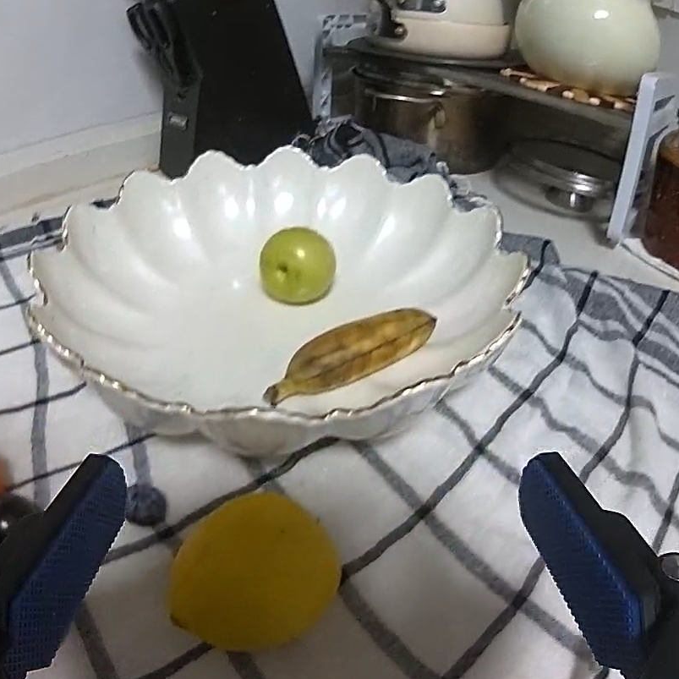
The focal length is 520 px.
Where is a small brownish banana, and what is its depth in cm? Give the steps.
Position in the image: (349, 353)
Edges: (336, 327), (358, 379)
Size in the image = √((358 − 336)² + (379 − 327)²) = 56 px
Actual size ≈ 2.9 cm
Distance = focal length × actual size / size in the image = 520 × 2.9 / 56 = 26.9 cm
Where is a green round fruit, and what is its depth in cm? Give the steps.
Position in the image: (298, 265)
Edges: (297, 227), (297, 304)
Size in the image = 304 − 227 = 77 px
Actual size ≈ 4.8 cm
Distance = focal length × actual size / size in the image = 520 × 4.8 / 77 = 32.4 cm
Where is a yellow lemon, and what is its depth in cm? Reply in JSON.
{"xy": [255, 573], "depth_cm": 15.0}
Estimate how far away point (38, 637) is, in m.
0.062
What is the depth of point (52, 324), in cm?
23.4
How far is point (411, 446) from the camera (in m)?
0.254
